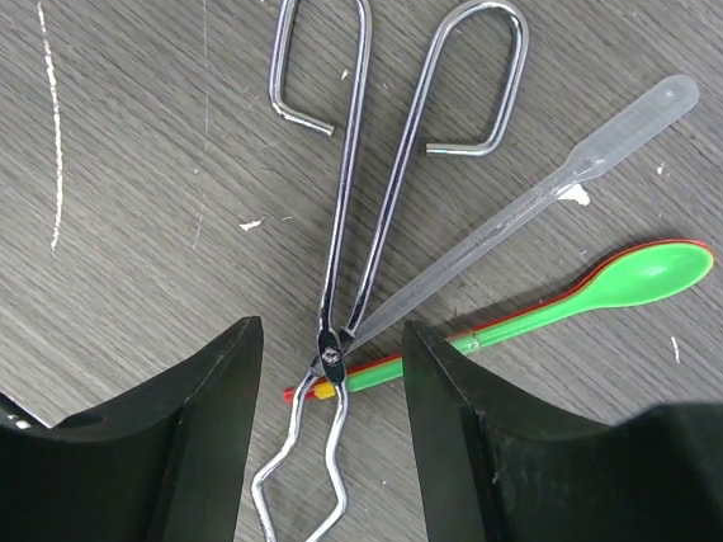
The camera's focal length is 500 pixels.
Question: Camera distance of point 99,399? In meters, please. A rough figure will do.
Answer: ~0.18 m

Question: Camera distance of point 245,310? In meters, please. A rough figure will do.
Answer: ~0.17 m

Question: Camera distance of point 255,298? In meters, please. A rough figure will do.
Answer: ~0.17 m

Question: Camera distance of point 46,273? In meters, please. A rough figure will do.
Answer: ~0.17 m

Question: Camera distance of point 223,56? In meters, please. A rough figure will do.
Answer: ~0.16 m

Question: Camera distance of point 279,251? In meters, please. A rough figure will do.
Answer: ~0.17 m

